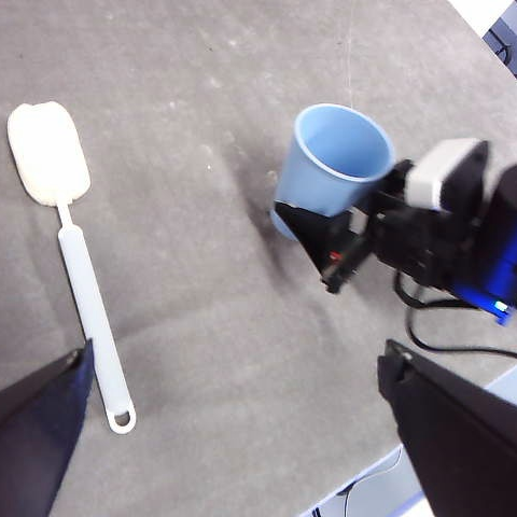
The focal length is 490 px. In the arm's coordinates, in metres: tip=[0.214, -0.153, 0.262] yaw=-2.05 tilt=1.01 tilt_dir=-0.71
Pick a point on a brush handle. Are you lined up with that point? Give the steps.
Brush handle: pixel (89, 313)
Where the gripper would land if lowered vertically: (110, 502)
Error right in the image ≈ -0.036 m
Error up in the image ≈ 0.122 m
Image right, in the arm's axes = (cos(yaw), sin(yaw)) = (cos(-2.05), sin(-2.05)) = (-0.461, -0.887)
Image up, in the arm's axes = (-sin(yaw), cos(yaw)) = (0.887, -0.461)
Move = error right × image right + error up × image up = -0.036 × (-0.461, -0.887) + 0.122 × (0.887, -0.461) = (0.125, -0.024) m
New position = tip + move = (0.214, -0.153) + (0.125, -0.024) = (0.339, -0.177) m
Distance to move = √(0.125² + (-0.024)²) = 0.127 m
Lined up (within 0.02 m)? 0.127 ≥ 0.02, so no
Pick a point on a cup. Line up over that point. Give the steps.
Cup: pixel (326, 172)
Where the gripper would land if lowered vertically: (110, 502)
Error right in the image ≈ 0.112 m
Error up in the image ≈ 0.210 m
Image right, in the arm's axes = (cos(yaw), sin(yaw)) = (cos(-2.05), sin(-2.05)) = (-0.461, -0.887)
Image up, in the arm's axes = (-sin(yaw), cos(yaw)) = (0.887, -0.461)
Move = error right × image right + error up × image up = 0.112 × (-0.461, -0.887) + 0.210 × (0.887, -0.461) = (0.135, -0.196) m
New position = tip + move = (0.214, -0.153) + (0.135, -0.196) = (0.349, -0.349) m
Distance to move = √(0.135² + (-0.196)²) = 0.238 m
Already lined up (within 0.02 m)? 0.238 ≥ 0.02, so no
